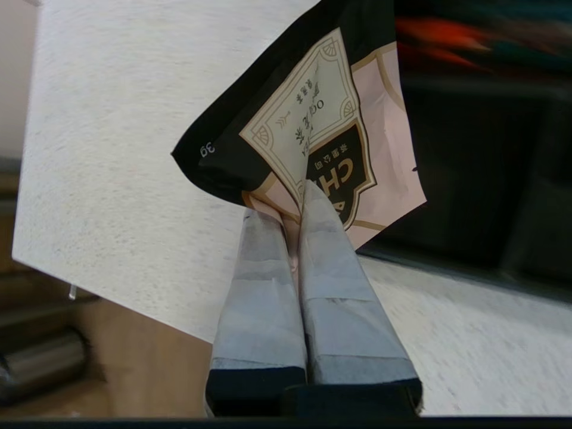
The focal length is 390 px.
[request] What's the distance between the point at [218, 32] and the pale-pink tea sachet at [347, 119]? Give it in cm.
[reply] 21.2 cm
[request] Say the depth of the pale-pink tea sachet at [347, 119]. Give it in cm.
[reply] 13.4 cm
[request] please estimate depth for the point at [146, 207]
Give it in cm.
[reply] 33.4 cm
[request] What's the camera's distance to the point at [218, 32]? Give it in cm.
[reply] 30.0 cm
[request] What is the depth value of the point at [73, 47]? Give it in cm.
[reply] 36.4 cm
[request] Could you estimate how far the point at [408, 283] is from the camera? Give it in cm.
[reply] 25.3 cm
